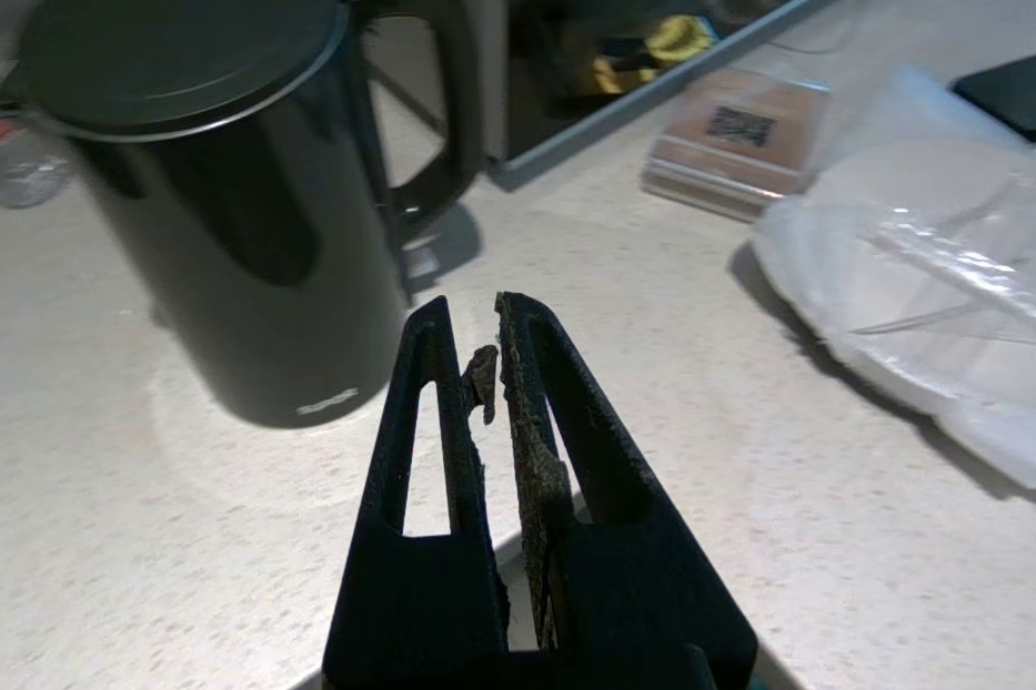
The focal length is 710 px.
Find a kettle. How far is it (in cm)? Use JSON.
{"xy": [190, 72], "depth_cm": 24.2}
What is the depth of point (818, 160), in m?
0.48
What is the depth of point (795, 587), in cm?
35.0
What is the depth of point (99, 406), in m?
0.43
